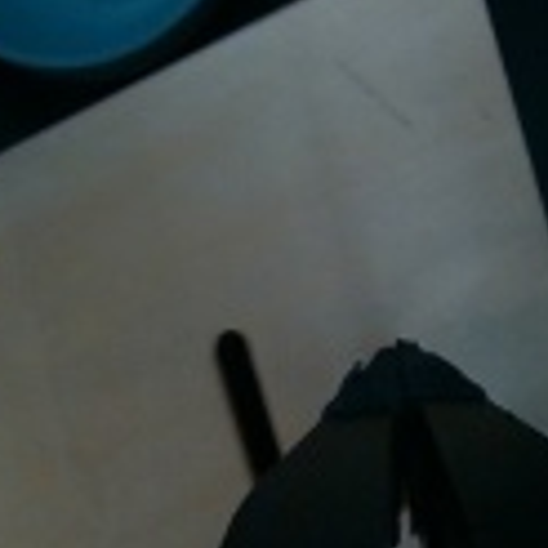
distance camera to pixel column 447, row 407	10.7 cm
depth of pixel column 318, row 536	8.0 cm
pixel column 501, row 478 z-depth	8.7 cm
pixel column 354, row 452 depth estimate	9.7 cm
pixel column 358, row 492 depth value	8.8 cm
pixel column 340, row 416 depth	10.7 cm
